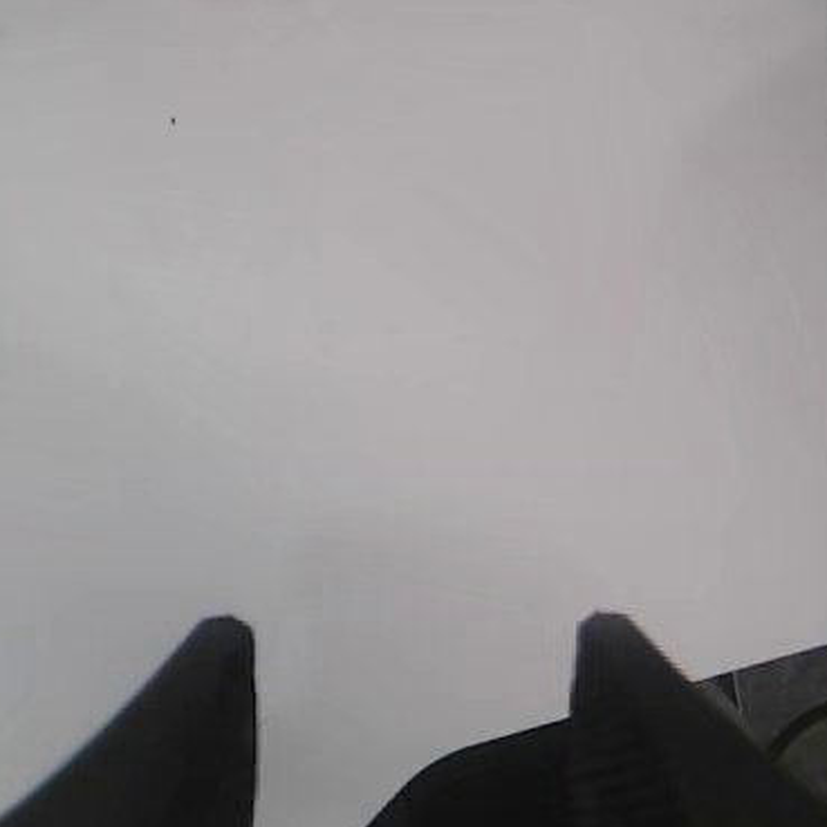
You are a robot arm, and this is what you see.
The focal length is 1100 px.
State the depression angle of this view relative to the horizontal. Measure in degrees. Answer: About 76°.
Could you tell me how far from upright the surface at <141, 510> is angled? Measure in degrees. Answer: About 90°.
